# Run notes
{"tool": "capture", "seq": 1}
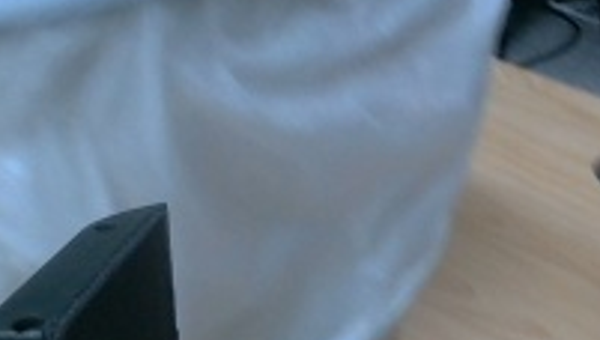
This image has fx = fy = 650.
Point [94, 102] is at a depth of 15.2 centimetres.
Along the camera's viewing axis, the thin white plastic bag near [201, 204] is 17.7 centimetres out.
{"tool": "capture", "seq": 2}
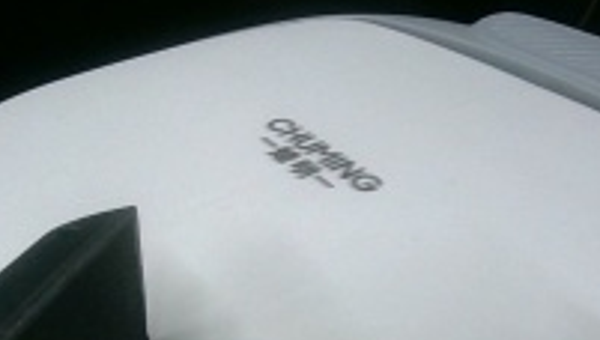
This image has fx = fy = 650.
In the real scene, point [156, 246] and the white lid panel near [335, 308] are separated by 4.0 centimetres, point to point.
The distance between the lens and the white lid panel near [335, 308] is 9.9 centimetres.
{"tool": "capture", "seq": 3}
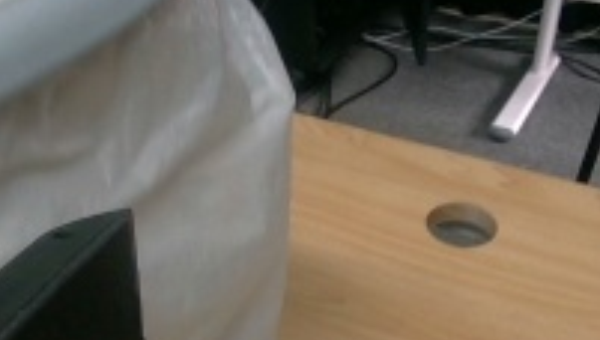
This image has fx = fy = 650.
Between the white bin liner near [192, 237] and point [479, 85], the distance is 184.1 centimetres.
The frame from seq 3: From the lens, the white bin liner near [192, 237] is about 16.4 centimetres away.
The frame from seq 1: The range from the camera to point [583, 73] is 174.0 centimetres.
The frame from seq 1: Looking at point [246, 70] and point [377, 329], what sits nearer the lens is point [246, 70].
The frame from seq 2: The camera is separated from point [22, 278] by 7.3 centimetres.
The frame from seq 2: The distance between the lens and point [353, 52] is 20.1 centimetres.
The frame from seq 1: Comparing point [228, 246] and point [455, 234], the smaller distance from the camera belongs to point [228, 246].
